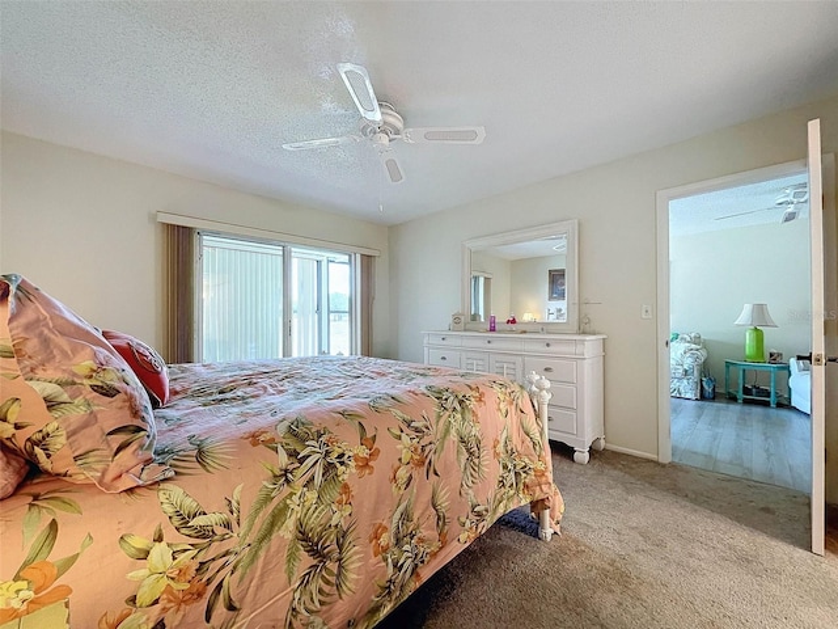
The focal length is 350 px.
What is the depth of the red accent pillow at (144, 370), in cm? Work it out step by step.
Edge pixels: (105, 329), (161, 407)
Real size ≈ 36.2 cm
Size in pixels = √((161 - 105)² + (407 - 329)²) = 96 px
Distance = focal length × real size / size in pixels = 350 × 36.2 / 96 = 132.0 cm
